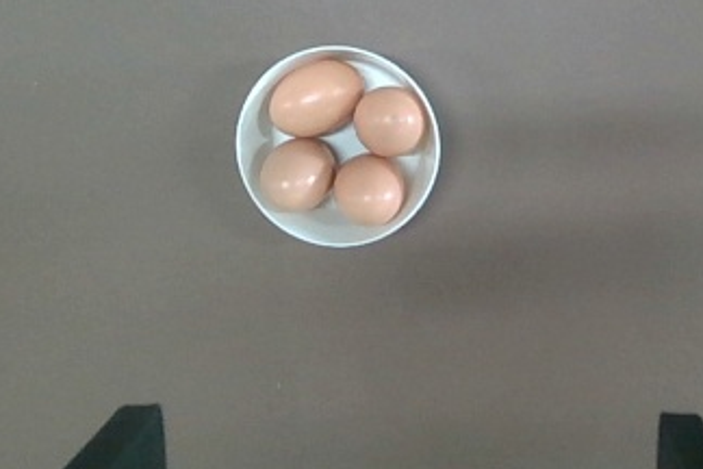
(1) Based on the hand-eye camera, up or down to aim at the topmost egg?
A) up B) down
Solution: A)
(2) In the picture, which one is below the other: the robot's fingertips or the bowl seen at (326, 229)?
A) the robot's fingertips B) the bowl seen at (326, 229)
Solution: A)
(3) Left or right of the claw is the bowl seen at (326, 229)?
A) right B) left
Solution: B)
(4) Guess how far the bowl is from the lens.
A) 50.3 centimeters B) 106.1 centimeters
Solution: A)
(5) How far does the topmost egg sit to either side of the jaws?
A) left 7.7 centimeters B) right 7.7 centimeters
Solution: A)
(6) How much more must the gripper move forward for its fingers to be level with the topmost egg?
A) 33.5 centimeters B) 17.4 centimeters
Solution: A)
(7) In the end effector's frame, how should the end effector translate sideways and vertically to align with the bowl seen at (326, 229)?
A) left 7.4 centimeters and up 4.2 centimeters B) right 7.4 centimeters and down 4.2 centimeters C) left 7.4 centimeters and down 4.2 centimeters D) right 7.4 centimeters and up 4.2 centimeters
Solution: C)
